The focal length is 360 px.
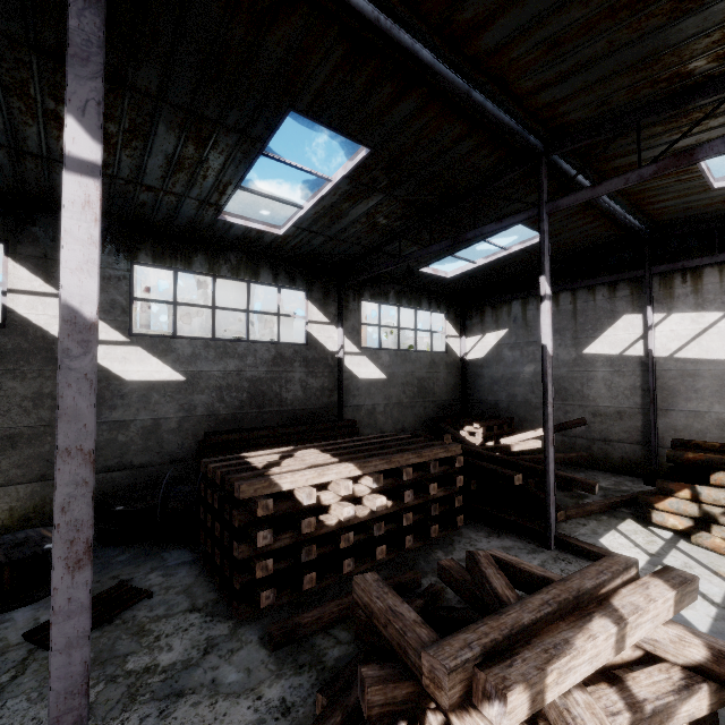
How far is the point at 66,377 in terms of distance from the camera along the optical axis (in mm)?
2844

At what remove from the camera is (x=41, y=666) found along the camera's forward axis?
4.61 metres

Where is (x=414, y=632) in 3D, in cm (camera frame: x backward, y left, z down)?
(-281, -40, 209)

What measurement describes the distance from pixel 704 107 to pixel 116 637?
12.9 meters

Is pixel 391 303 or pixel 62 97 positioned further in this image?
pixel 391 303

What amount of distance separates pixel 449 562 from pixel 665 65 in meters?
8.15

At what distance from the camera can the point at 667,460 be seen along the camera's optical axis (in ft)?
29.3

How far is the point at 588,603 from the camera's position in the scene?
9.99 ft

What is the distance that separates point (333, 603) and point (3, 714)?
12.5ft

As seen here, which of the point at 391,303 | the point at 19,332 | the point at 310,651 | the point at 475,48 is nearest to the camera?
the point at 310,651

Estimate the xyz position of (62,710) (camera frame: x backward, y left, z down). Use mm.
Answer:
(-2768, 2288, 2659)

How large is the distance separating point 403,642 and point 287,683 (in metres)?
2.61

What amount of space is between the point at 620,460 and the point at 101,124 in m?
16.7

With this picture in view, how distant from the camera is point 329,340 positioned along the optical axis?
13922 mm

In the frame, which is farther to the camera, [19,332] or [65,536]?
[19,332]

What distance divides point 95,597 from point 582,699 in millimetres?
6979

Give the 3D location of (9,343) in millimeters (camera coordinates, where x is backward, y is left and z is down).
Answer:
(-8453, 8229, -436)

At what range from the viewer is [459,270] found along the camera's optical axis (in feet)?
51.1

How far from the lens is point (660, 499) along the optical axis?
8555 mm

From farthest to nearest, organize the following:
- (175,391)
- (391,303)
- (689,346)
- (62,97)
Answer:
(391,303), (689,346), (175,391), (62,97)

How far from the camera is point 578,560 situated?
723cm

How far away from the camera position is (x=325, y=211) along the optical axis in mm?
10055

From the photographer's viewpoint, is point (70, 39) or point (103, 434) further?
point (103, 434)
